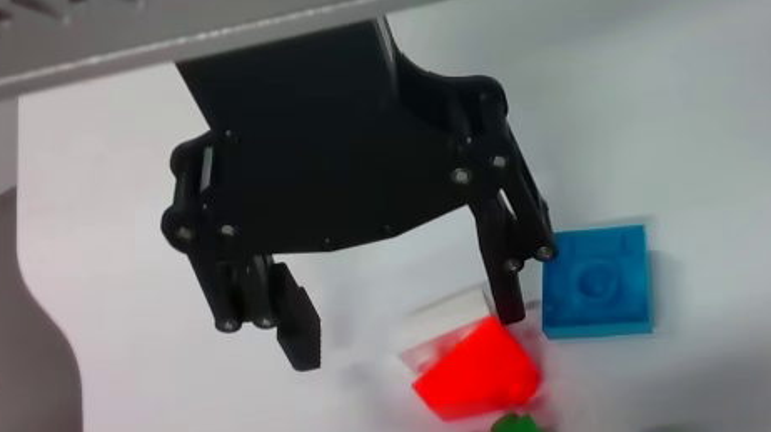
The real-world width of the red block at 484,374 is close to 1.2 in.
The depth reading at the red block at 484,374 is 11.4 in.
